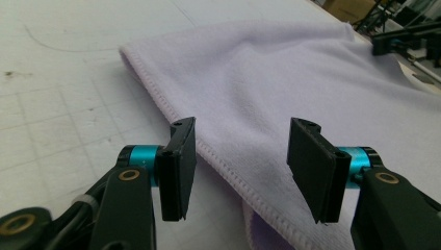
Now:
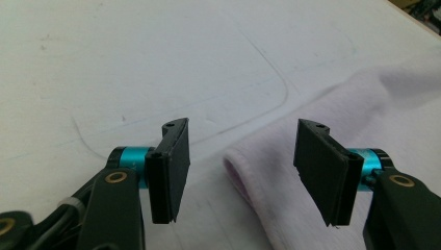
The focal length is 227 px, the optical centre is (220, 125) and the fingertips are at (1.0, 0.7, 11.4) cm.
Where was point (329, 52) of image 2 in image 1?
[240, 18]
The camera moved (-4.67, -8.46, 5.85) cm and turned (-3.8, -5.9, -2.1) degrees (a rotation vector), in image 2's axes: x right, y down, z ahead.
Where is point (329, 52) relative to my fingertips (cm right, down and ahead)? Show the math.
Same point in image 1: (240, 18)
Lens distortion: small
With the camera's turn undone = (240, 18) rotated by (3.8, 5.9, 2.1) degrees = (269, -2)
Parallax in x = 269 - 329 = -60 px
Pixels from centre = 269 - 220 = 49 px
Depth = (focal length * move right - pixels from centre * move ahead) / parallax = (227 * (-4.67) - 49 * 5.85) / (-60) = (-1060.09 - 286.65) / (-60) = -1346.74 / (-60) = 22.4 cm
Right of the camera = (x - centre x) * depth / focal length = (329 - 220) * 22.4 / 227 = 10.8 cm
Down from the camera = (y - centre y) * depth / focal length = (52 - 125) * 22.4 / 227 = -7.2 cm
From the fingertips = (right, down, depth) - fingertips = (10.8, -7.2, 22.4) - (1.0, 0.7, 11.4) = (9.8, -7.9, 11.0) cm
Is that point where the fingertips would close? no
